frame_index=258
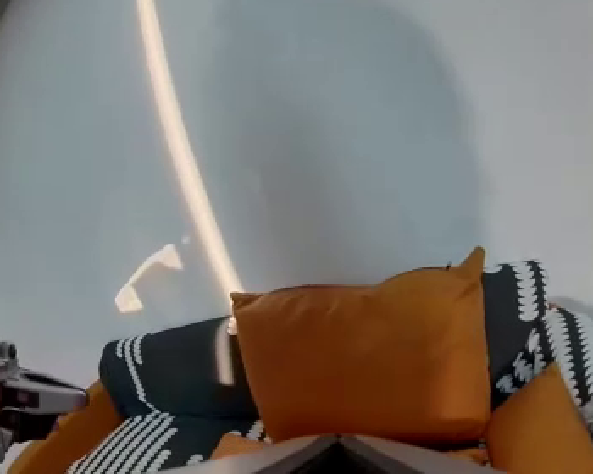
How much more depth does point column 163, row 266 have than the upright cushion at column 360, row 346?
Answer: Roughly 39.0 centimetres.
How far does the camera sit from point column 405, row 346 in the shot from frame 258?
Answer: Roughly 34.6 centimetres.
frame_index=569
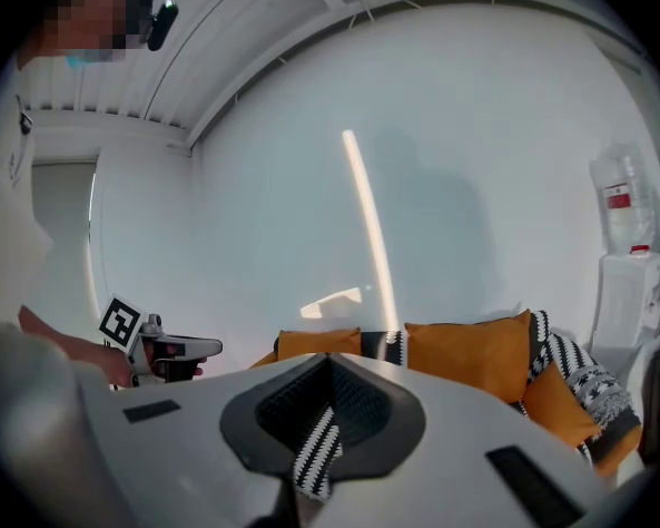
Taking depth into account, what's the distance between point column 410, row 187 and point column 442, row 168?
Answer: Roughly 16.8 centimetres.
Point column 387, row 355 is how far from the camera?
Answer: Roughly 72.6 centimetres.
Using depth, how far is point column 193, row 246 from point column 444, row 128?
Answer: Roughly 215.3 centimetres.
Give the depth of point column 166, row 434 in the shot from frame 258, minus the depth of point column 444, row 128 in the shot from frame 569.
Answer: 10.4 centimetres.
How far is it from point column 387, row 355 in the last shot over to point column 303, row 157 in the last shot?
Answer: Roughly 116.3 centimetres.
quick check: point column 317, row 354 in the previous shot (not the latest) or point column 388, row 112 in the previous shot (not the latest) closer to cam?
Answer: Point column 317, row 354 in the previous shot (not the latest).
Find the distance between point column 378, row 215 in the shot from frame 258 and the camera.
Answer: Roughly 54.9 centimetres.
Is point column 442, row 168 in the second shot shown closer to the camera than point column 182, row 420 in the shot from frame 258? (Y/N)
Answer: Y.
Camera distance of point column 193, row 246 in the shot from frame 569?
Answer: Roughly 144.5 centimetres.
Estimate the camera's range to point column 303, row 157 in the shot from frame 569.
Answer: Roughly 88.8 centimetres.
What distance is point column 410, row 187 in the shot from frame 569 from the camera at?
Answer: Roughly 67.1 centimetres.
